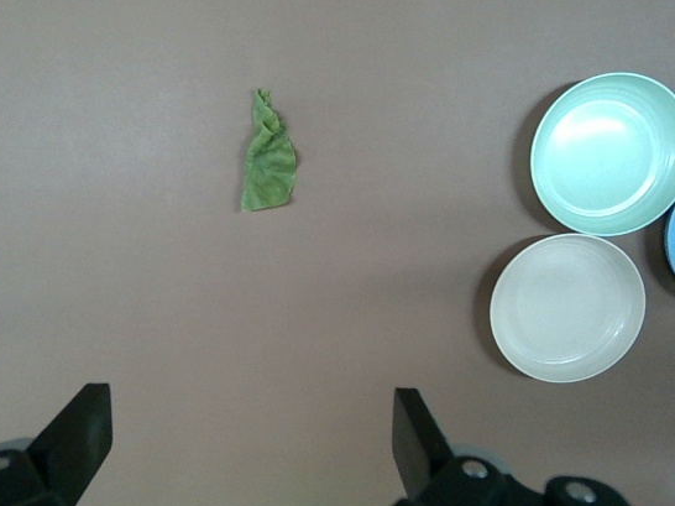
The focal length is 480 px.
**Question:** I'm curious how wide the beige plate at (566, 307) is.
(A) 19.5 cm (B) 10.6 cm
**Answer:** (A)

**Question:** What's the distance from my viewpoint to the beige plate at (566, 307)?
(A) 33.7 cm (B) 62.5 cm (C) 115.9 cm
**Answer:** (B)

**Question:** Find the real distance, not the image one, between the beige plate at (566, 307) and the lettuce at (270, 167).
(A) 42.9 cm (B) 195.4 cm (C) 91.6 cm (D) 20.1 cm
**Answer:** (A)

